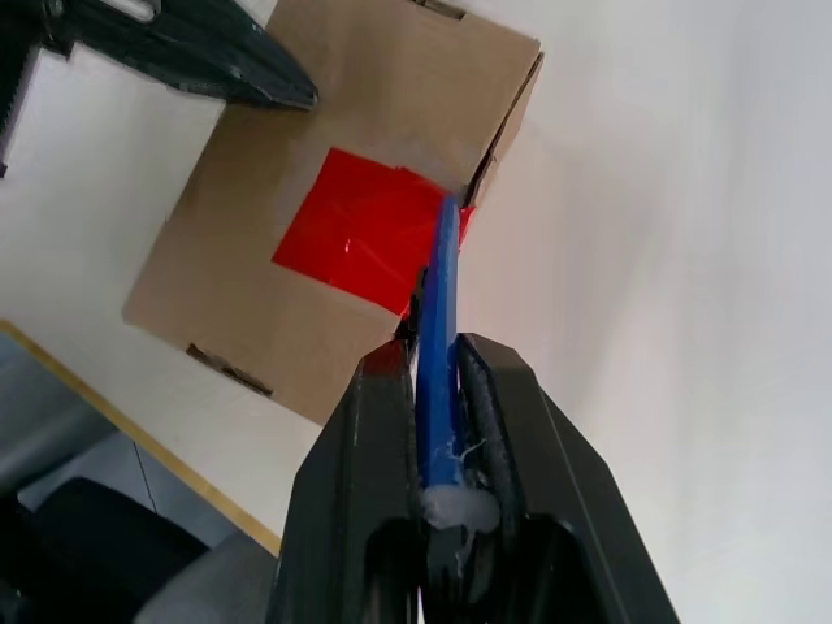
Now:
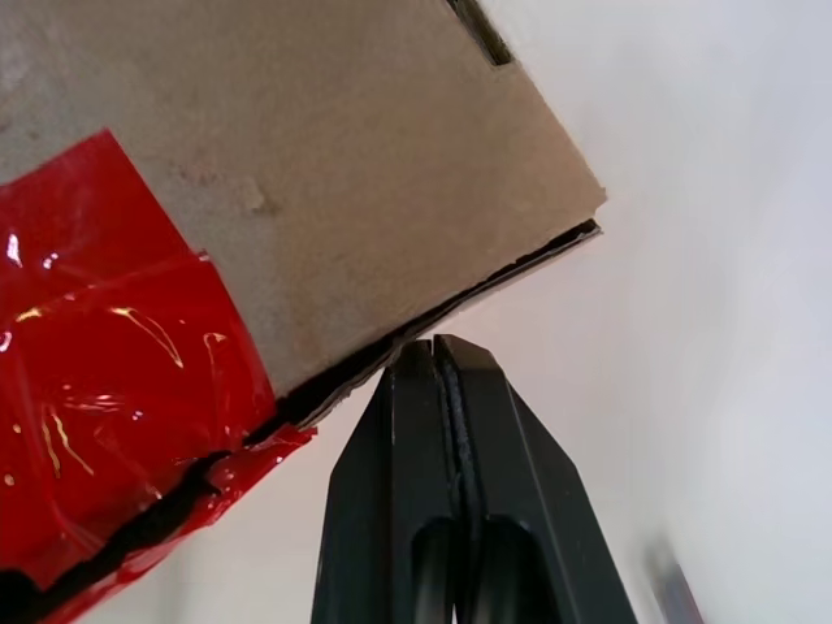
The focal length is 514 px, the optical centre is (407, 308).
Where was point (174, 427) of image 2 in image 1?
[365, 248]
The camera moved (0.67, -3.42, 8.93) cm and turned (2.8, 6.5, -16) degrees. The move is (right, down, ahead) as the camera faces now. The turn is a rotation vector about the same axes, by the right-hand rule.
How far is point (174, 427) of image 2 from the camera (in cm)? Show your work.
In image 1: (365, 248)
Lens distortion: small
Without the rotation = (365, 248) rotated by (-2.8, -6.5, 16) degrees = (322, 255)
Parallax in y = 255 - 427 = -172 px
Pixels from centre = 255 - 308 = -53 px
Depth = (focal length * move down - pixels from centre * move ahead) / parallax = (514 * (-3.42) - (-53) * 8.93) / (-172) = (-1757.88 - (-473.29)) / (-172) = -1284.59 / (-172) = 7.5 cm
